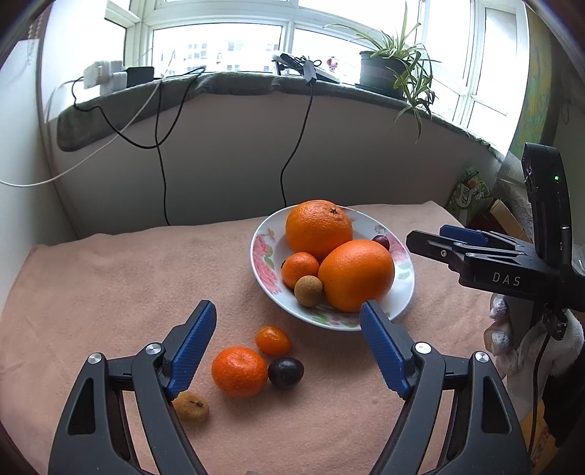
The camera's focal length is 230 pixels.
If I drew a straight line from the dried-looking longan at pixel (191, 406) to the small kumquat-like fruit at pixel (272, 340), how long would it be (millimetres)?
83 mm
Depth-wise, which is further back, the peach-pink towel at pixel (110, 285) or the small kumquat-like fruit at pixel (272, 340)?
the peach-pink towel
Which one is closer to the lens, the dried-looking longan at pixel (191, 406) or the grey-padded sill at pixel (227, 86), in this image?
the dried-looking longan
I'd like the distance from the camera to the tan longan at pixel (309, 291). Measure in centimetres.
17.7 cm
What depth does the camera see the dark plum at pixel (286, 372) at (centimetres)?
14.2 cm
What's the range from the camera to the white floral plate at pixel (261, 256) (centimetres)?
22.1 cm
